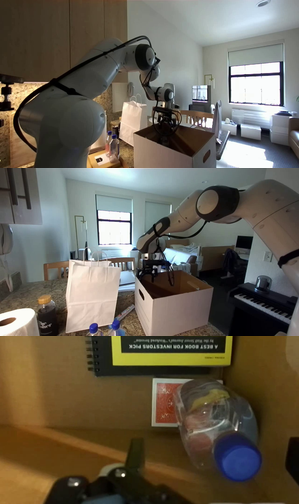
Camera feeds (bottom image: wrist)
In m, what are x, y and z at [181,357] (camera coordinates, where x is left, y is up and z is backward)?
(-0.038, 0.073, -0.307)

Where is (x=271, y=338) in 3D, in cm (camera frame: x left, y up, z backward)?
(-10.0, 6.7, -21.1)

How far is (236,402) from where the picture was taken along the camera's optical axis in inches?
8.73

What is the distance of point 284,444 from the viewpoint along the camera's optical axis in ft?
0.594

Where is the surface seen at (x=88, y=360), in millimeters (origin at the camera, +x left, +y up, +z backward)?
(77, 76, -344)

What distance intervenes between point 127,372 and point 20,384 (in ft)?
0.454

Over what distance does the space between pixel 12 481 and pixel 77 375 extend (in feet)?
0.540

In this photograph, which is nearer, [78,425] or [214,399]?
[214,399]

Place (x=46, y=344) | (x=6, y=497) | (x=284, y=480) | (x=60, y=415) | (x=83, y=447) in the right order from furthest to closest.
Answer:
1. (x=60, y=415)
2. (x=46, y=344)
3. (x=83, y=447)
4. (x=6, y=497)
5. (x=284, y=480)

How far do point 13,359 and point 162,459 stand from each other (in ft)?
0.752

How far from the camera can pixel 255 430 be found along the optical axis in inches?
8.46

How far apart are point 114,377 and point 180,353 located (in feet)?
0.312

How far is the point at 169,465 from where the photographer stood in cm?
26.3

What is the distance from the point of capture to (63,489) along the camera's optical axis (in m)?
0.105

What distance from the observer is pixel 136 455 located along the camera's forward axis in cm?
13.4

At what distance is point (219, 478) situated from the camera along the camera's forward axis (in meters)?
0.234

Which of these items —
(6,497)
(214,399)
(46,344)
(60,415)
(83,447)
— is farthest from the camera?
(60,415)

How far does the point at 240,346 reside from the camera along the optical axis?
287 mm

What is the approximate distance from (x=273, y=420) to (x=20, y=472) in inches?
8.74

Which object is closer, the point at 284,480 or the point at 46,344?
the point at 284,480

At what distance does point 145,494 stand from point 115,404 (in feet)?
0.903

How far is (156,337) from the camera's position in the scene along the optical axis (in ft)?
0.987
